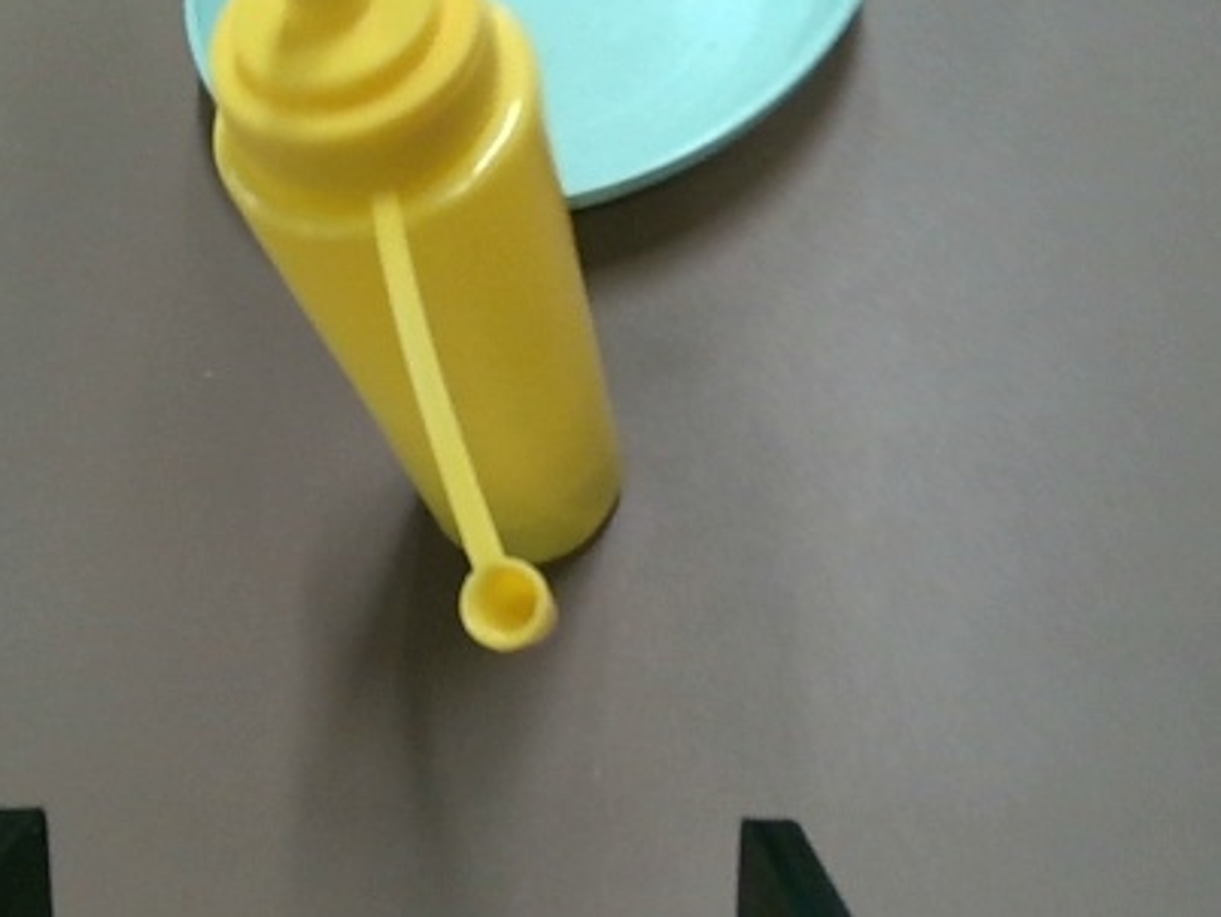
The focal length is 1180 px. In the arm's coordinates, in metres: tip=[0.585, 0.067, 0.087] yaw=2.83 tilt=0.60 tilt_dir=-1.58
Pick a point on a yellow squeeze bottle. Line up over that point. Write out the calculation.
Yellow squeeze bottle: at (384, 138)
Spot straight below the gripper: (518, 887)
Error right in the image ≈ 0.012 m (measured parallel to the ground, though from here the point appears left of the landing spot)
Error up in the image ≈ 0.076 m
Image right, in the arm's axes = (cos(yaw), sin(yaw)) = (cos(2.83), sin(2.83)) = (-0.952, 0.307)
Image up, in the arm's axes = (-sin(yaw), cos(yaw)) = (-0.307, -0.952)
Move = error right · image right + error up · image up = 0.012 · (-0.952, 0.307) + 0.076 · (-0.307, -0.952) = (-0.035, -0.069) m
Goal = tip + move = (0.585, 0.067) + (-0.035, -0.069) = (0.550, -0.002) m
Length of the move = √((-0.035)² + (-0.069)²) = 0.077 m
Lined up to begin with (within 0.02 m)? 0.077 ≥ 0.02, so no
